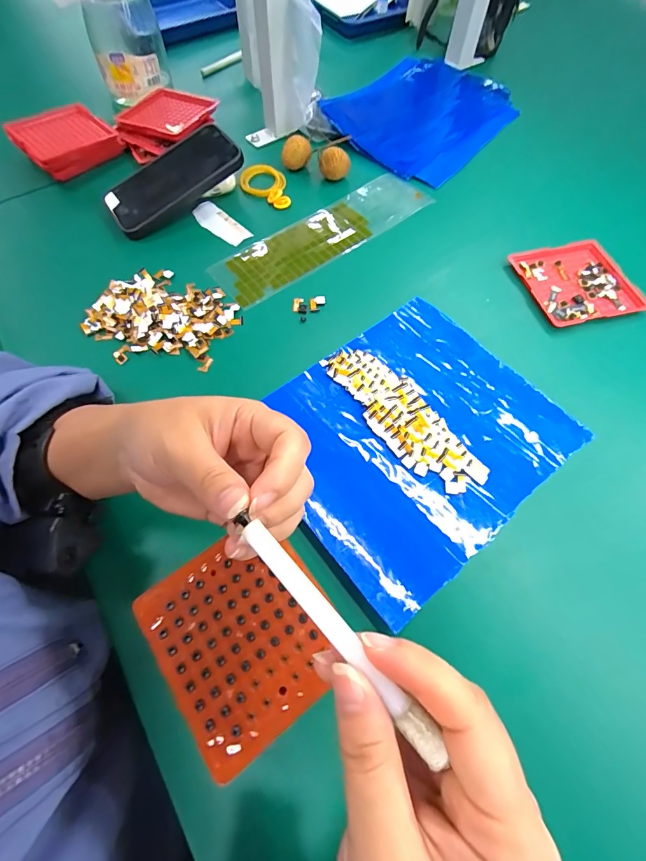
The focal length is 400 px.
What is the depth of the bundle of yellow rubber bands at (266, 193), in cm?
48.0
